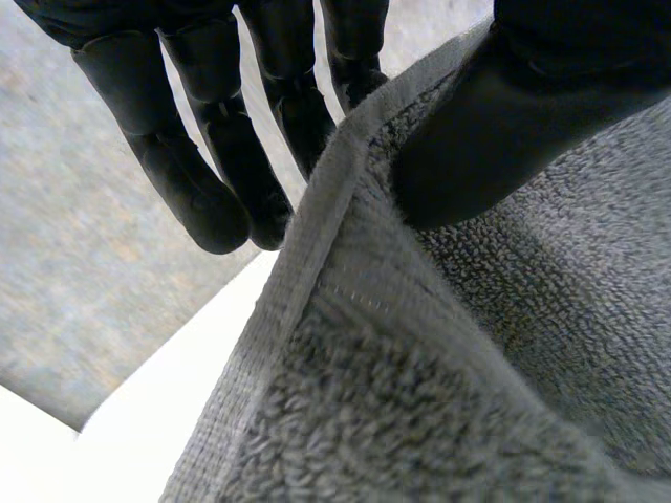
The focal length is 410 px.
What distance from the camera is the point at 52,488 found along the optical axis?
0.519 meters

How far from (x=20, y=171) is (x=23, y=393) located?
1.080 ft

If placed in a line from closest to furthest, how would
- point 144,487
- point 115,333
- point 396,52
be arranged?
point 144,487 → point 115,333 → point 396,52

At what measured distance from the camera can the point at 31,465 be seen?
522mm

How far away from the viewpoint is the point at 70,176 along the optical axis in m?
0.583

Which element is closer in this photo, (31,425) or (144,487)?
(144,487)

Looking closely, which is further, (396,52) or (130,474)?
(396,52)

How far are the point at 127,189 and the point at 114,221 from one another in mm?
53

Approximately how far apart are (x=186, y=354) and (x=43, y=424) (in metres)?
0.231

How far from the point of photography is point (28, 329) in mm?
600

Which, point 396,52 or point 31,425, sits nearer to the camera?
point 31,425

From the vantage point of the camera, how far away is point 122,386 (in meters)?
0.660

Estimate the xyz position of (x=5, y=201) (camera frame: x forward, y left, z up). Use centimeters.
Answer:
(55.9, 45.3, 7.3)

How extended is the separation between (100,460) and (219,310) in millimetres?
244

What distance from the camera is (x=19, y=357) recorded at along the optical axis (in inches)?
23.72

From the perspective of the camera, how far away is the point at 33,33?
0.535 m

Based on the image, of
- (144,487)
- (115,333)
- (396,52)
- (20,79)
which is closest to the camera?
(144,487)

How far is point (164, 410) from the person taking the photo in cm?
51.2

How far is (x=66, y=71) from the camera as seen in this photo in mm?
557

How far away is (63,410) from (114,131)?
1.435 feet

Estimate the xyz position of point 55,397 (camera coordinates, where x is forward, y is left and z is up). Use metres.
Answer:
(0.631, 0.436, -0.221)

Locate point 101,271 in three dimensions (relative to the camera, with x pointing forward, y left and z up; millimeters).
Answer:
(623, 359, -26)

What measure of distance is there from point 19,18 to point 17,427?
539mm
